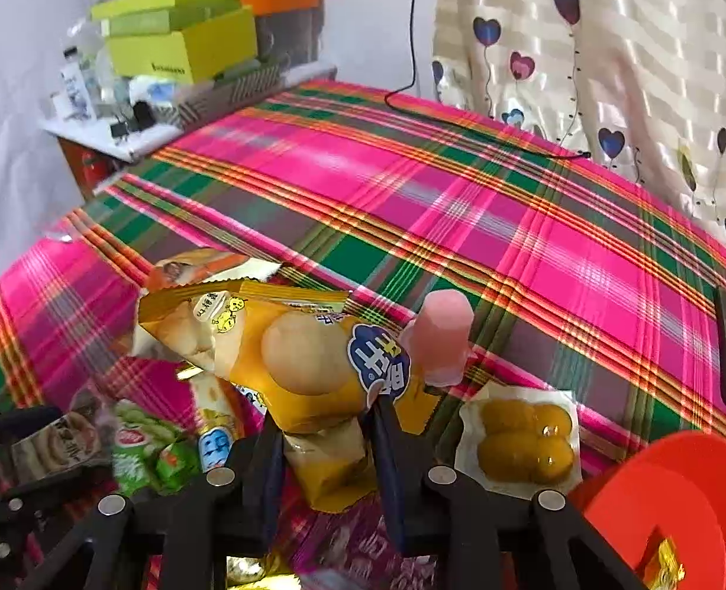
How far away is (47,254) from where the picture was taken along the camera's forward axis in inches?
10.38

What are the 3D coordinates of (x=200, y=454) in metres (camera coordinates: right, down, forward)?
(-0.074, 0.073, 0.144)

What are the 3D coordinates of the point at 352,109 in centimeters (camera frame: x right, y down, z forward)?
(-0.9, -25.8, 46.0)

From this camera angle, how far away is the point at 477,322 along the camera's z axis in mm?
227

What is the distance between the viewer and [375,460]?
9.8 cm

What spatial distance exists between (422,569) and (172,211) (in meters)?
0.33

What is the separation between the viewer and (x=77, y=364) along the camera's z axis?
7.50 inches

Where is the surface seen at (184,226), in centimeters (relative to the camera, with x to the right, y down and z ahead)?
(-15.2, -6.0, 28.3)

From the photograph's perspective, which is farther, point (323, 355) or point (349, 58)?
point (349, 58)

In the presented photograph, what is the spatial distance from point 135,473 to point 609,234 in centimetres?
41.8

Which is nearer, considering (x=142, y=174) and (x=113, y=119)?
(x=142, y=174)

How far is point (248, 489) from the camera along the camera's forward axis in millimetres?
71

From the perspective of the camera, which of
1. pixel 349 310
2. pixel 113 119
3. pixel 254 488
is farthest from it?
pixel 113 119

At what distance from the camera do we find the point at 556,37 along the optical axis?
1.327ft

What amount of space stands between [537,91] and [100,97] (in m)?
0.81

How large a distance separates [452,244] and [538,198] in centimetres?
13.6

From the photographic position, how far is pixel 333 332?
4.45 inches

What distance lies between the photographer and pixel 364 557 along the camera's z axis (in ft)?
0.36

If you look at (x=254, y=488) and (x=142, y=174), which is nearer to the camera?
(x=254, y=488)

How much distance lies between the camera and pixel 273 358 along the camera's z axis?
0.333 ft

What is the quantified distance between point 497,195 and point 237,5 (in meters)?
0.50

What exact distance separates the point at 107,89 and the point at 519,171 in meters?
0.74

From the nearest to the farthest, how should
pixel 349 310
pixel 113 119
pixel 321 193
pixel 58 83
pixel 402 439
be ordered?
pixel 402 439
pixel 349 310
pixel 321 193
pixel 113 119
pixel 58 83
